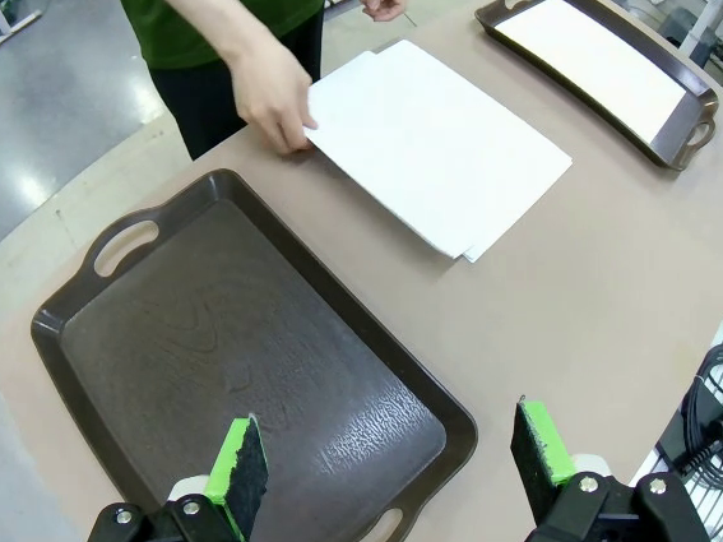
Input: Depth reading at the surface at (617, 468)? Answer in a sentence.
Output: The camera is separated from the surface at (617, 468) by 15.4 inches.
Input: From the camera's point of view, is the surface at (722, 68) more than 30 inches away?
Output: Yes
Input: The surface at (435, 274) — depth? Tell me briefly.
Output: The camera depth at the surface at (435, 274) is 18.5 inches.
Input: distance camera the surface at (654, 5)
Answer in a sentence.
Output: Measured from the camera, the surface at (654, 5) is 86.6 inches away.
Input: In this picture, how far from the camera is the surface at (276, 286)? Answer in a sentence.
Output: In camera coordinates, the surface at (276, 286) has a depth of 17.8 inches.
Input: For this image, determine the depth of the surface at (4, 61). Answer in a sentence.
Output: Looking through the camera, the surface at (4, 61) is about 70.7 inches away.
